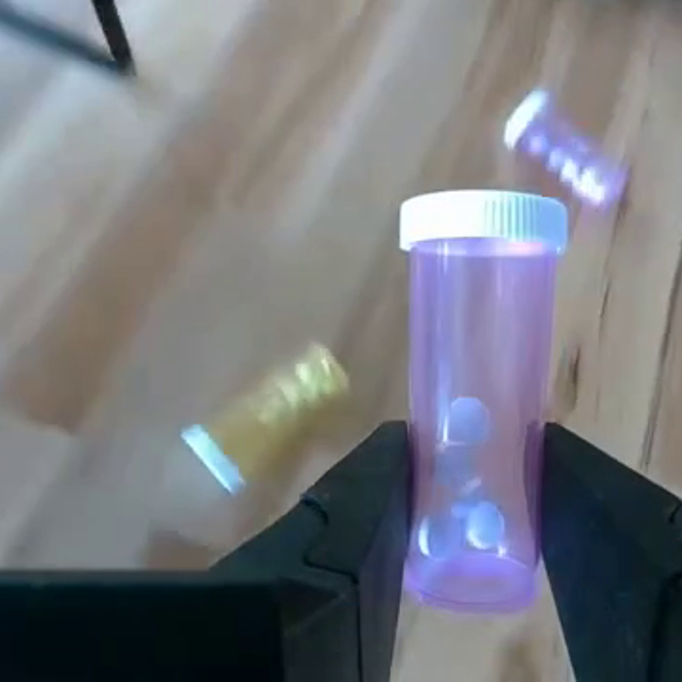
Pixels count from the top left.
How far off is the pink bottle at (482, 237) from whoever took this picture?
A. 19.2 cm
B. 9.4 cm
B
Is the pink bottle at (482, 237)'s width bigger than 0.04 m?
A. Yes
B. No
B
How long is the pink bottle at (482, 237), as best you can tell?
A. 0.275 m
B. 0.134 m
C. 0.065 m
C
